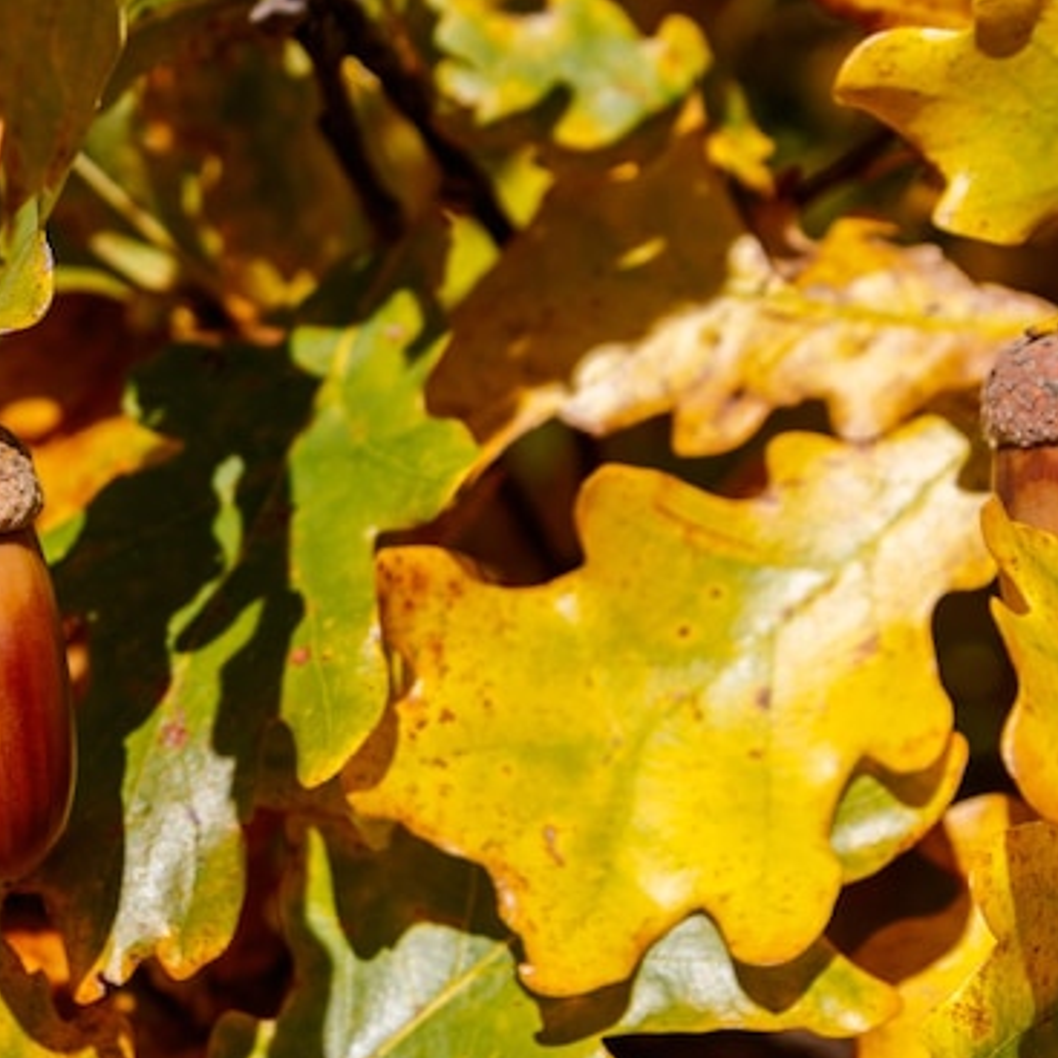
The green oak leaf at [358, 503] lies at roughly 12.0 inches from the camera.
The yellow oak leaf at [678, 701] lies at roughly 11.5 inches from the camera.
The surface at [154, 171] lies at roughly 13.7 inches from the camera.
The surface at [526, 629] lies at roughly 11.6 inches from the camera.
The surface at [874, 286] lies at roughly 12.3 inches from the camera.
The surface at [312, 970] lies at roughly 11.7 inches from the camera.
